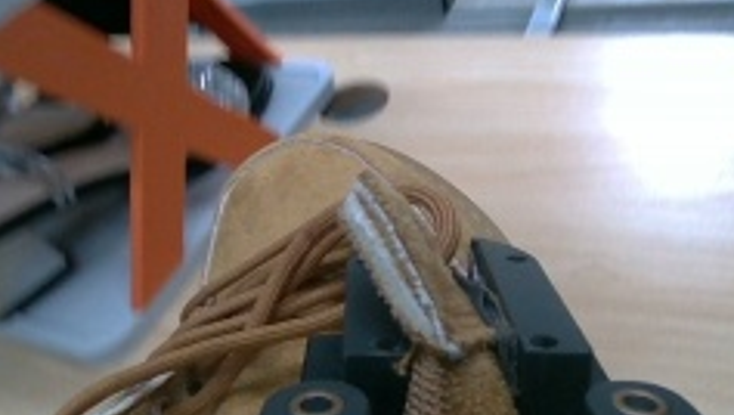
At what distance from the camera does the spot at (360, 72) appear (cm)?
Approx. 48.7 centimetres.
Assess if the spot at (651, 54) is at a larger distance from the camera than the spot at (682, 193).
Yes.
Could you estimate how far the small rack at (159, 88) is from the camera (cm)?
Approx. 32.6 centimetres.
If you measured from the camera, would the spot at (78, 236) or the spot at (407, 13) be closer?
The spot at (78, 236).
